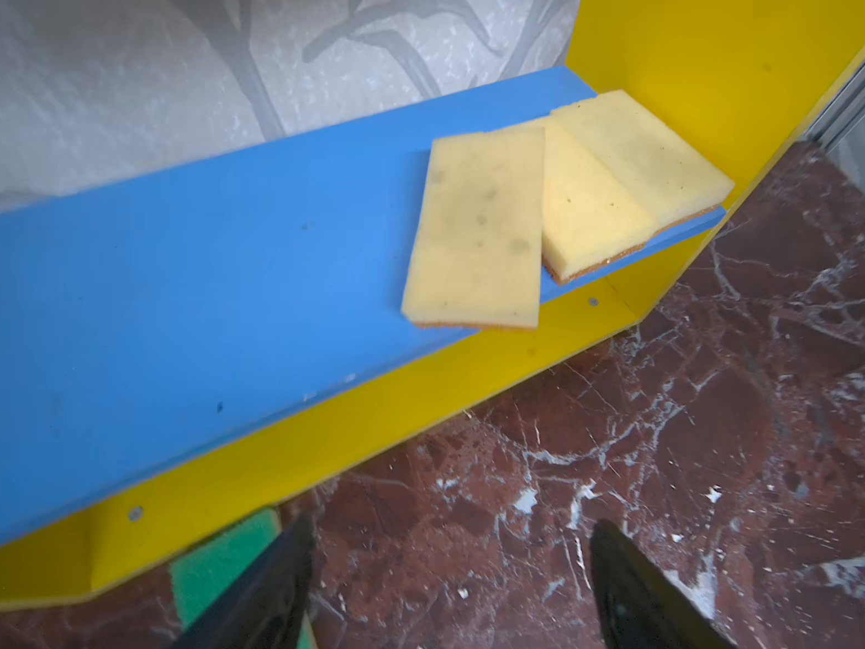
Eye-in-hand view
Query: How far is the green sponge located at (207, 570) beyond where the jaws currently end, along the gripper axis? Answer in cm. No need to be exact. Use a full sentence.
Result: Only counting the approach direction, the green sponge located at (207, 570) is forward of the fingertip plane by 10 centimetres.
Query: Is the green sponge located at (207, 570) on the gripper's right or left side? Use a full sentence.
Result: From the hand's current position, the green sponge located at (207, 570) is to the left.
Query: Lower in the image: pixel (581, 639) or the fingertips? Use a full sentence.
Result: Pixel (581, 639) is lower in the image.
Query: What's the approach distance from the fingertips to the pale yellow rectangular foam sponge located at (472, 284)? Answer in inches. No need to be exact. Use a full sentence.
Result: Ignoring sideways offset, the pale yellow rectangular foam sponge located at (472, 284) is ahead of the fingertips along the gripper's pointing direction by 5 inches.
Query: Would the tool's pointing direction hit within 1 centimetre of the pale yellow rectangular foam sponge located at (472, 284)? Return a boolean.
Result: false
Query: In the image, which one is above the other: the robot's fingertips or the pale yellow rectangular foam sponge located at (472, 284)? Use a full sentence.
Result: The pale yellow rectangular foam sponge located at (472, 284) appears above the robot's fingertips in the image.
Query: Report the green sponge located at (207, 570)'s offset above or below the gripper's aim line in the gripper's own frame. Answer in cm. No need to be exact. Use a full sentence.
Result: The gripper's vertical error to the green sponge located at (207, 570), expressed in its own frame, is 17 centimetres down.
